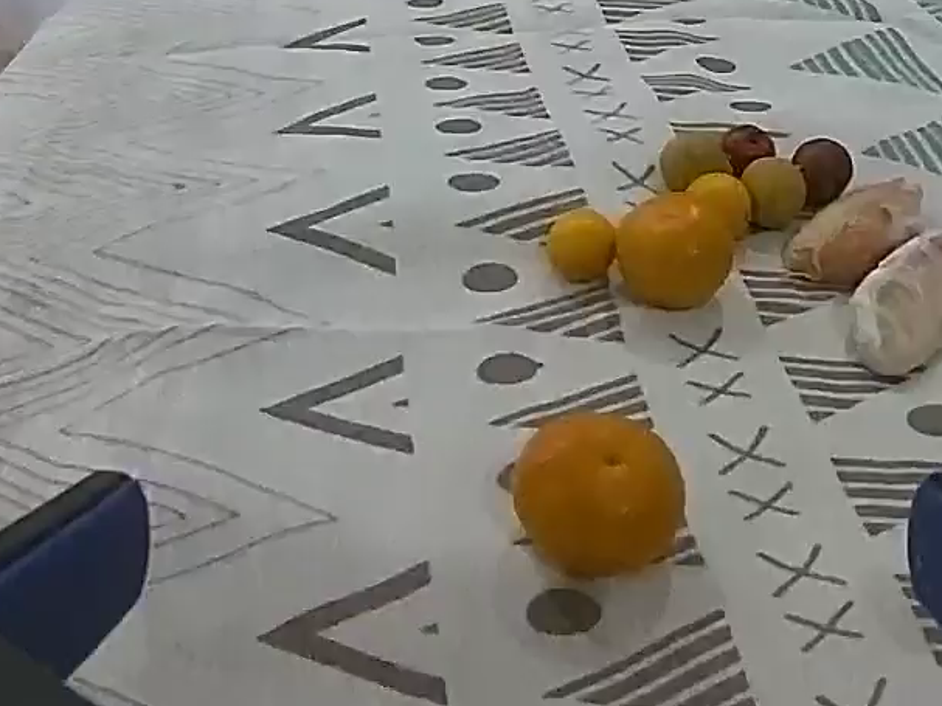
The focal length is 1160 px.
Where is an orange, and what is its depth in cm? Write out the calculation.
Location: (592, 484)
Edges: (512, 495), (683, 495)
Size in pixels = 683 − 512 = 171 px
True size ≈ 4.2 cm
Depth = focal length × true size ÷ size in pixels = 1160 × 4.2 ÷ 171 = 28.5 cm
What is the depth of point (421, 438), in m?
0.326
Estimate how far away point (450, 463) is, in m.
0.318
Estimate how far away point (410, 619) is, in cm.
27.0
